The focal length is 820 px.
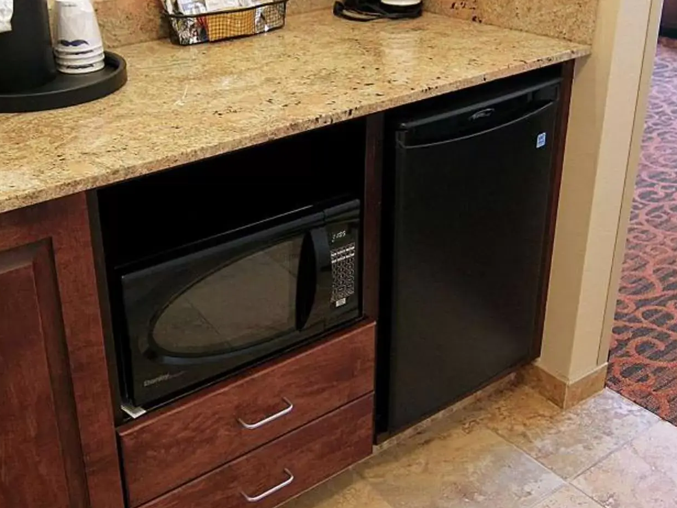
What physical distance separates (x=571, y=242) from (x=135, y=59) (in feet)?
3.69

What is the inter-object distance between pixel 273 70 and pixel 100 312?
2.14 ft

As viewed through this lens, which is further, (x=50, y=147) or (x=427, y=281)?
(x=427, y=281)

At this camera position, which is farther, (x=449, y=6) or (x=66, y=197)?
(x=449, y=6)

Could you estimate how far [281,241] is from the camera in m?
1.52

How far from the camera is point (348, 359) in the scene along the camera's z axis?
5.76 feet

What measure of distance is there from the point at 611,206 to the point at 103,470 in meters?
1.31

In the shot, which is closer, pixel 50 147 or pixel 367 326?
pixel 50 147

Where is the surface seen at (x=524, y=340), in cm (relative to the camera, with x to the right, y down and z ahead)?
(46, 21, 218)

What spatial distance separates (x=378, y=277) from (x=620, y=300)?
1.23 m

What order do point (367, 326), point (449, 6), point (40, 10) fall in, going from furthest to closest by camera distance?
1. point (449, 6)
2. point (367, 326)
3. point (40, 10)

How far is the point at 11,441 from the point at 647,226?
2.46m

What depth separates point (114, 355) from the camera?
1397mm

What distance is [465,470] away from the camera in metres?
2.03

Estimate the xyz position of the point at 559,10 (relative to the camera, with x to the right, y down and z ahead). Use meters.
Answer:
(0.49, -0.55, 1.86)

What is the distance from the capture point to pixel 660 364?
7.88 feet

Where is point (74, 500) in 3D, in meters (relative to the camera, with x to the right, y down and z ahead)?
(-0.46, 0.42, 1.44)

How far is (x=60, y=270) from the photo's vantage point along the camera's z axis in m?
1.25

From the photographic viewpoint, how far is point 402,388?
190 centimetres

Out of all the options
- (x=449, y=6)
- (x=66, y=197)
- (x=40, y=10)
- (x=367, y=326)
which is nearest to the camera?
(x=66, y=197)

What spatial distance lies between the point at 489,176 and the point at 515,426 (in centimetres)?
70

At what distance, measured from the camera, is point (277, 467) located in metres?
1.73

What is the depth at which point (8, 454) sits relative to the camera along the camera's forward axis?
1.32 metres
